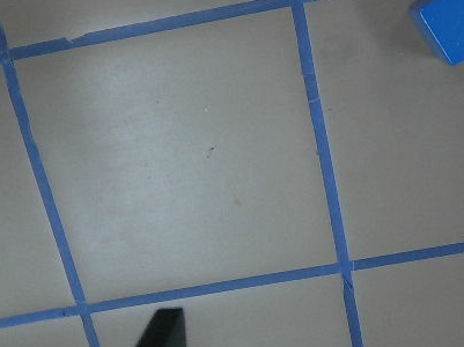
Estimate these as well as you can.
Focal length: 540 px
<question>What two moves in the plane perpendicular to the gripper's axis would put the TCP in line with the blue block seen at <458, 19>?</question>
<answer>Right 3.8 inches and up 4.2 inches</answer>
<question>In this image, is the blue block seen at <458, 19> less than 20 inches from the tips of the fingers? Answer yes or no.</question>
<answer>Yes</answer>
